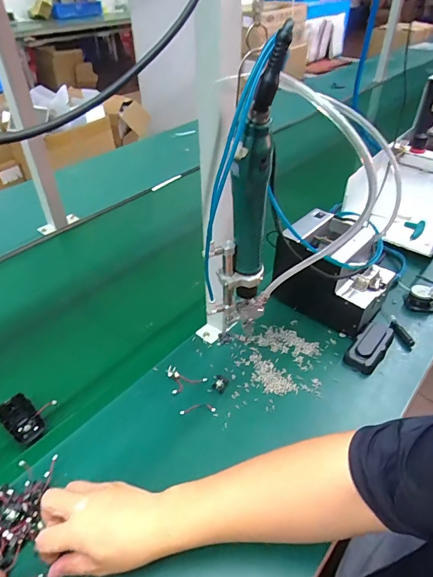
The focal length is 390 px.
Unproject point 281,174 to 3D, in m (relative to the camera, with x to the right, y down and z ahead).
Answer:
(0.225, -0.390, 1.324)

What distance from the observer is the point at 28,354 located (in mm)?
1010

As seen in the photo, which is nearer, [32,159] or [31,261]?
[32,159]

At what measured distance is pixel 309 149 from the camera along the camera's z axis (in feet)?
3.64

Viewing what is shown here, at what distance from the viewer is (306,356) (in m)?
0.65

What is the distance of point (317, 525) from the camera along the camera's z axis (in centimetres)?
38.5

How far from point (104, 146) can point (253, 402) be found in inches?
63.46

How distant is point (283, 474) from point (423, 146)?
2.792ft

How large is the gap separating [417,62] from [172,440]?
2715mm

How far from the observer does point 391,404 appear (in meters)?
0.59

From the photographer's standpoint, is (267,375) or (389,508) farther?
(267,375)

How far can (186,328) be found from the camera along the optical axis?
0.70 m

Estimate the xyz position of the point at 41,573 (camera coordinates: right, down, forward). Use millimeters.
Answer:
(-192, 312, 422)

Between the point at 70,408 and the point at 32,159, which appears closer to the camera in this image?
the point at 70,408

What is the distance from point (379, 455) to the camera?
363 mm

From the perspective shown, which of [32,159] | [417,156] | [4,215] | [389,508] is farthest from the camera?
[4,215]

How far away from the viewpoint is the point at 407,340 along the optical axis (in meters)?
0.66

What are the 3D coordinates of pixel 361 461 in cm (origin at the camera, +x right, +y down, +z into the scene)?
(13.9, 16.5, 36.9)

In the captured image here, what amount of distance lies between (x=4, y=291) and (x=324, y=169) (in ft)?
3.21

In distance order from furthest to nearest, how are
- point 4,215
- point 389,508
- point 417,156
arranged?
point 4,215 > point 417,156 > point 389,508

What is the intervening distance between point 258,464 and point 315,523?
0.249 ft

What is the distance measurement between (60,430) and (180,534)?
0.820ft

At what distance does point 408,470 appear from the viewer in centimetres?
34.0
